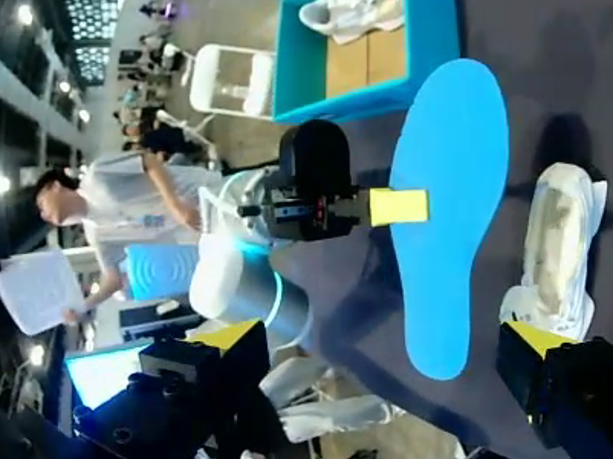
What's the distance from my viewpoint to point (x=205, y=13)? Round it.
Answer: 415 cm
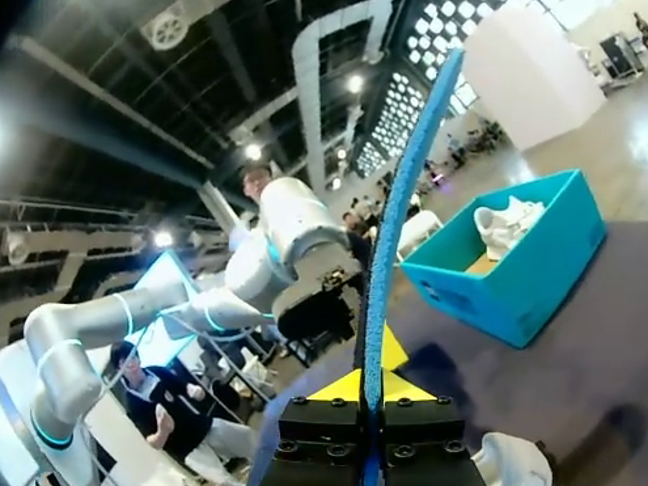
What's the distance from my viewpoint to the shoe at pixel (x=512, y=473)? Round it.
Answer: 10 cm
